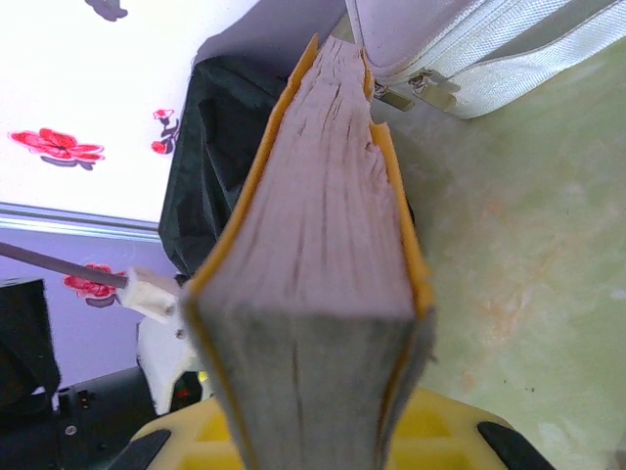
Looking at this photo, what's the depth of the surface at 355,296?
4.6 centimetres
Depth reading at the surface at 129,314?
74.3 centimetres
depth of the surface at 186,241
51.9 centimetres
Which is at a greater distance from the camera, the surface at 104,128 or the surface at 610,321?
the surface at 104,128
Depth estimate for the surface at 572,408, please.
20.7 centimetres
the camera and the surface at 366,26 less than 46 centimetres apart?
yes
